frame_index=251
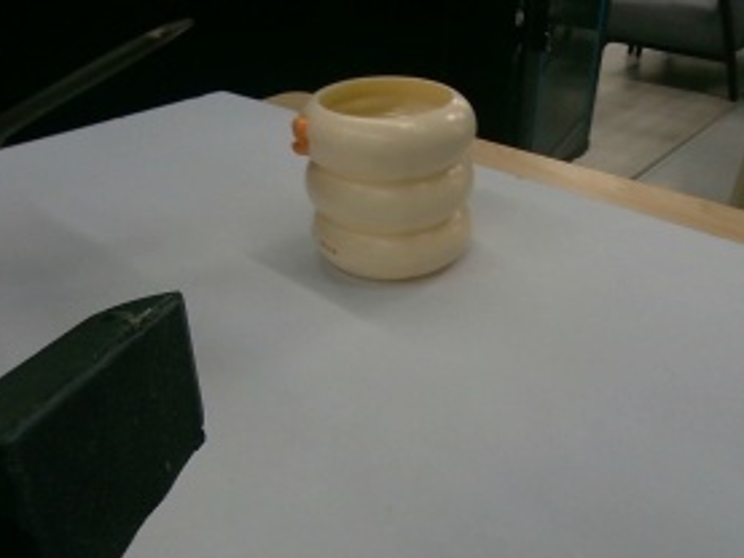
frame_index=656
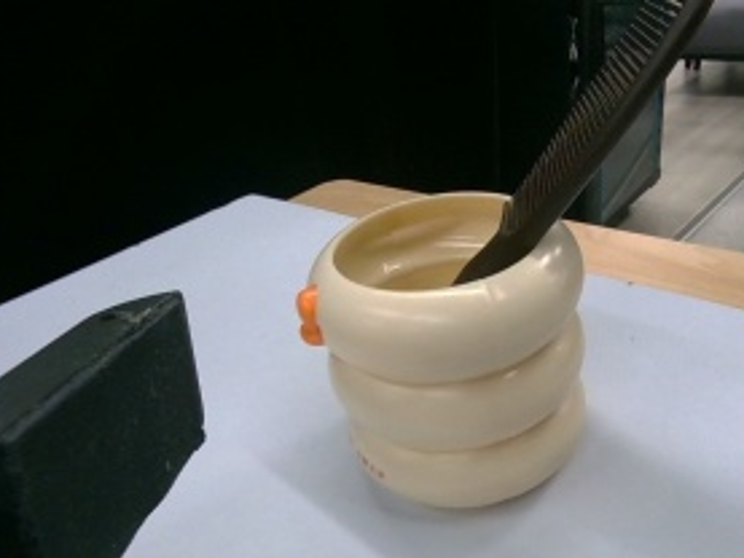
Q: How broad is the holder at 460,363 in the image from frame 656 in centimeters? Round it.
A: 9 cm
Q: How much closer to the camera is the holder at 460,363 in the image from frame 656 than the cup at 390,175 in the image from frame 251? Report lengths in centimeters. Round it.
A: 13 cm
